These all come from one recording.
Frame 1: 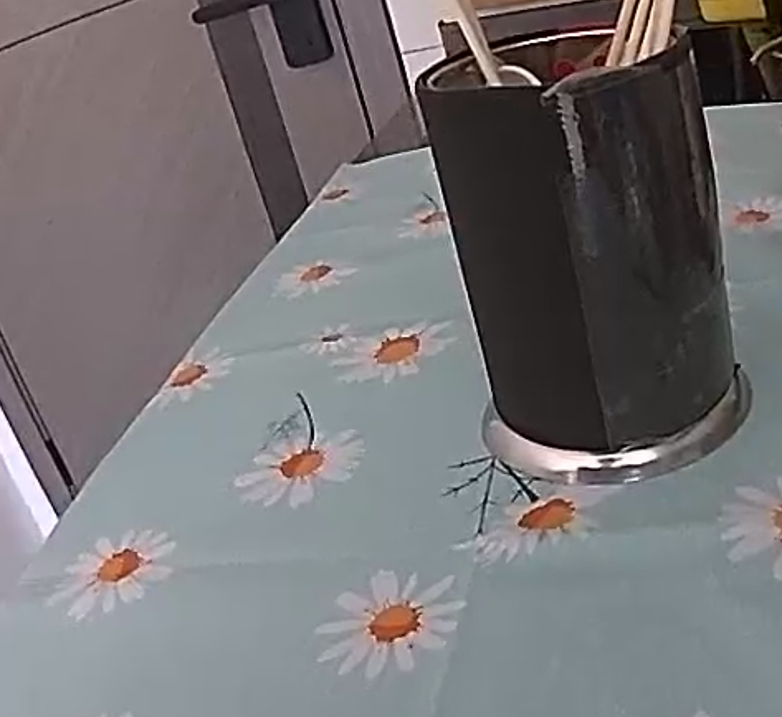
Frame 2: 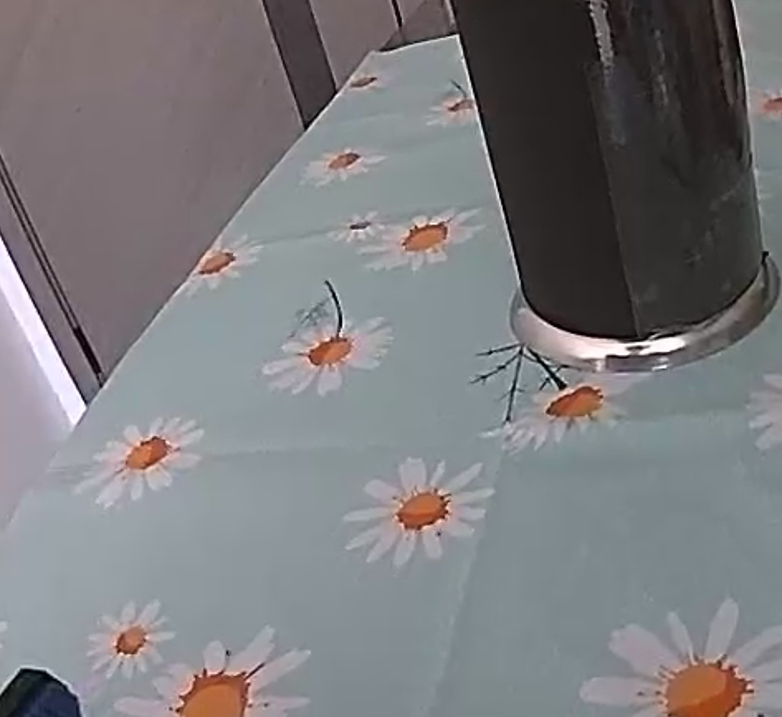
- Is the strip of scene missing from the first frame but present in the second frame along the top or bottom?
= bottom
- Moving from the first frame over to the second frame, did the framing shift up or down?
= down
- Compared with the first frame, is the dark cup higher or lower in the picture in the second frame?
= higher
